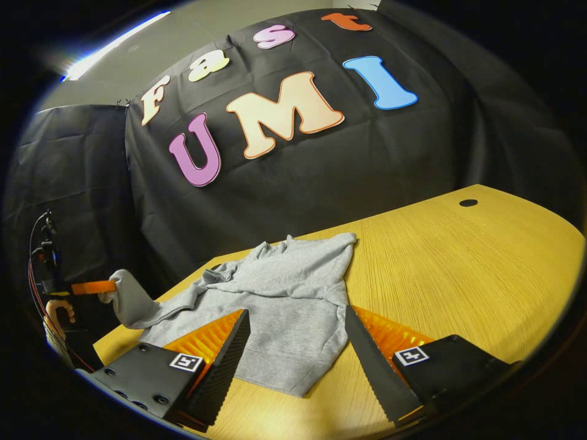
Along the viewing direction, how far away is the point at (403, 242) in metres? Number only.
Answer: 0.352
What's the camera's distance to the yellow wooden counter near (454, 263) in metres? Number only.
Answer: 0.215
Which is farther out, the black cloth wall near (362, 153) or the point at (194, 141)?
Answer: point at (194, 141)
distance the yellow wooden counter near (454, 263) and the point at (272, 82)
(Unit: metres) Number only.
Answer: 0.817
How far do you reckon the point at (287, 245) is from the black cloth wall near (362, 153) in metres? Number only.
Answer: 0.415
